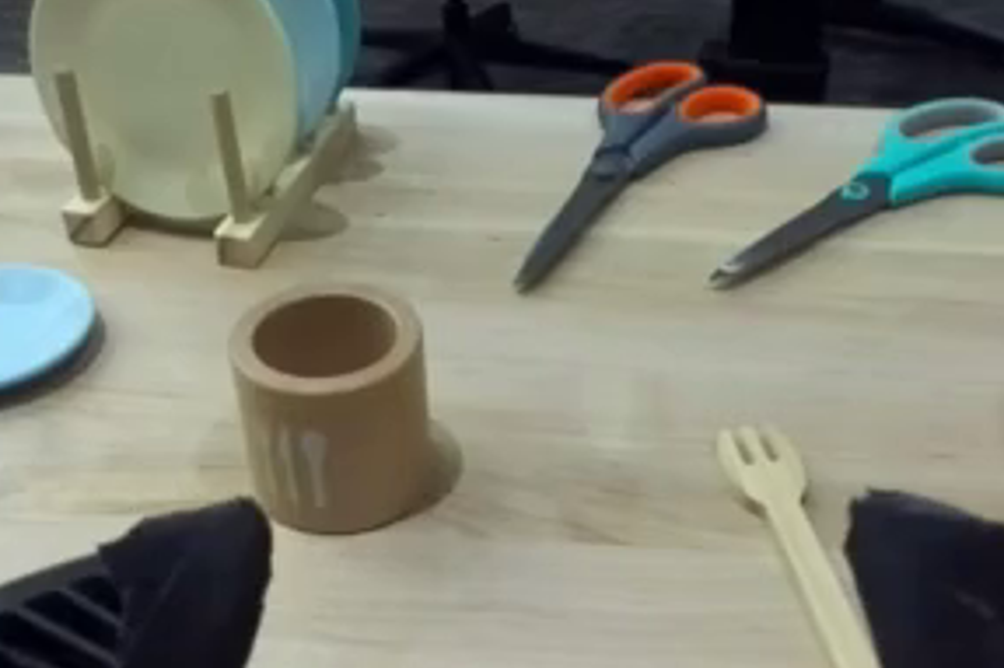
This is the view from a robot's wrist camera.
Q1. Can I get the width of the tan cup at pixel 330,344?
[A] 28 mm
[B] 54 mm
A1. B

Q2. how long is the tan cup at pixel 330,344 actually, not in the image
[A] 144 mm
[B] 80 mm
A2. B

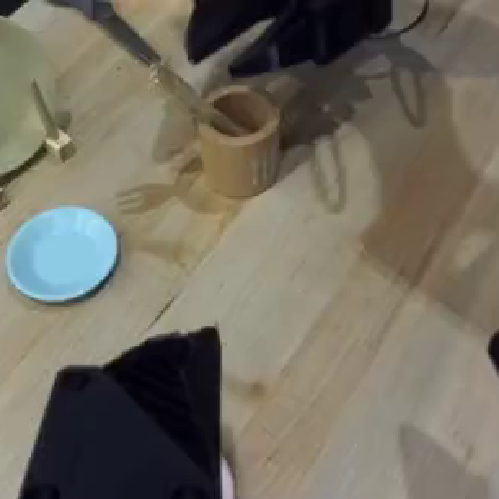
Q3. Can I get the width of the blue plate at pixel 61,253?
[A] 39 mm
[B] 19 mm
[C] 78 mm
A3. C

